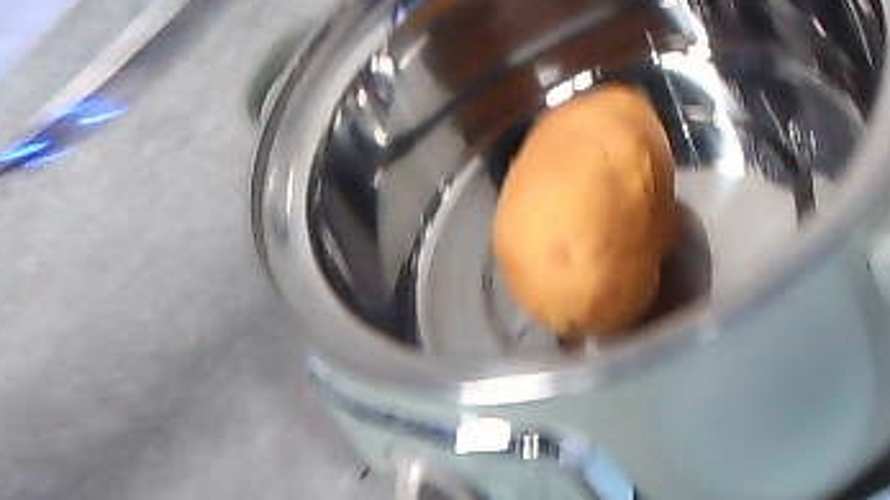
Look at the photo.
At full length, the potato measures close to 9 cm.
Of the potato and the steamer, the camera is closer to the steamer.
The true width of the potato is 7 cm.
